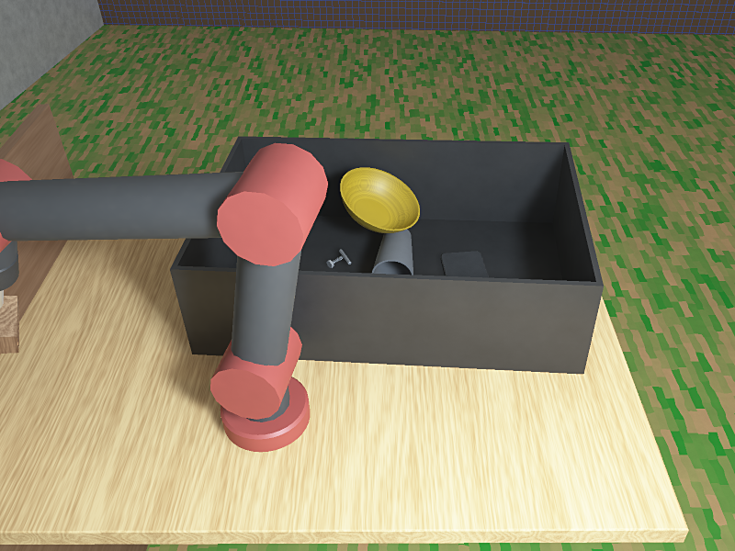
The cup at (396, 252) sits 119.0 centimeters from the camera.
Looking at the bowl at (378, 200) and pixel (656, 438), the one further back is pixel (656, 438).
Pixel (210, 369) sits 109.1 centimeters from the camera.
By my estimate, pixel (343, 387) is 105.4 centimeters from the camera.
